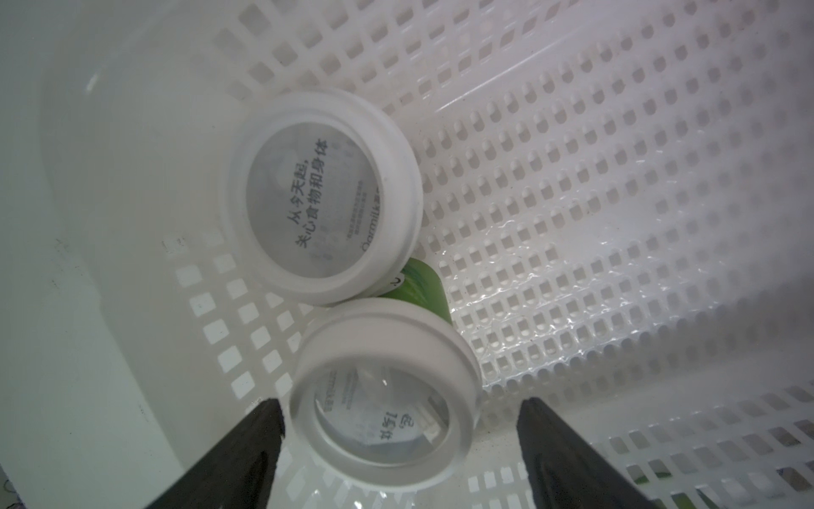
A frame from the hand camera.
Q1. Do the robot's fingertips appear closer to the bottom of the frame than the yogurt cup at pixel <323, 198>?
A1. yes

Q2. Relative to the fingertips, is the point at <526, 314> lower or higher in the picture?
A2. higher

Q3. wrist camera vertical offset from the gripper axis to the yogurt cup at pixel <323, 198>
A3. up by 60 millimeters

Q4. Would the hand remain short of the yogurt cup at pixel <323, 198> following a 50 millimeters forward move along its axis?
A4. no

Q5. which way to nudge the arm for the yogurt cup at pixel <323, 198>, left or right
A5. left

